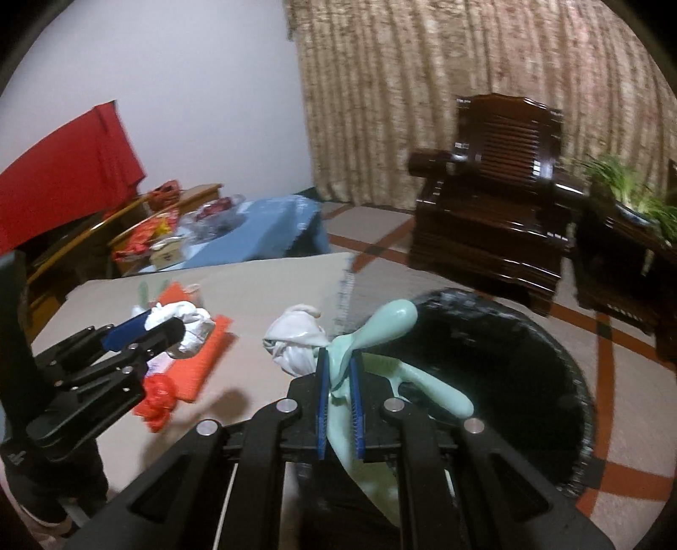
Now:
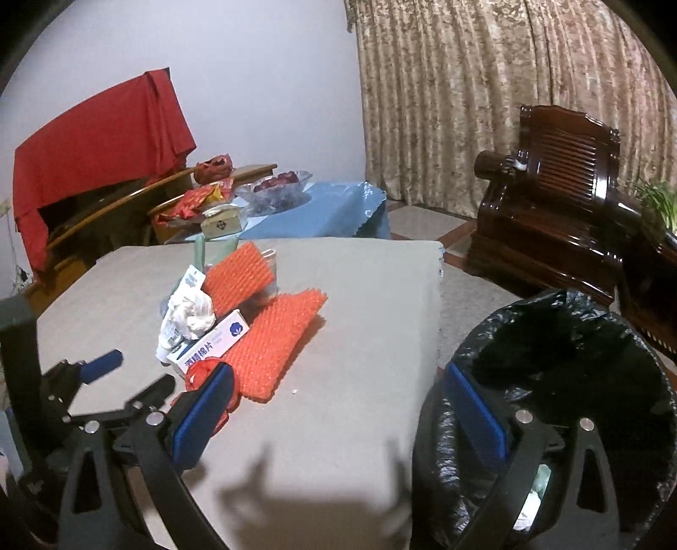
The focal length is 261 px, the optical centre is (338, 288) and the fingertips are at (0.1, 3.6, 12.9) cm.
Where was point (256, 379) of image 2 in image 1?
[186, 387]
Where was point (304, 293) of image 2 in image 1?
[215, 319]
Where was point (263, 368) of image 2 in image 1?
[190, 379]
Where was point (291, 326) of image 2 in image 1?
[206, 346]
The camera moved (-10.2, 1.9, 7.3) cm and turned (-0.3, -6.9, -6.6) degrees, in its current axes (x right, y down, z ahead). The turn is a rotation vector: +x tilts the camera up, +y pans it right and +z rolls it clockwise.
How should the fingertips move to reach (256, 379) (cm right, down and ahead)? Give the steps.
Match in image 1: (186, 387)
Lens distortion: too large to triangulate
Estimated depth ≈ 24.2 cm
Right of the camera ≈ -8.3 cm
Down from the camera ≈ 9.1 cm
Offset = (right, down, depth) − fingertips = (-8.3, 9.1, 24.2) − (0.1, 3.6, 12.9) = (-8.4, 5.5, 11.3) cm
Between the fingers? no
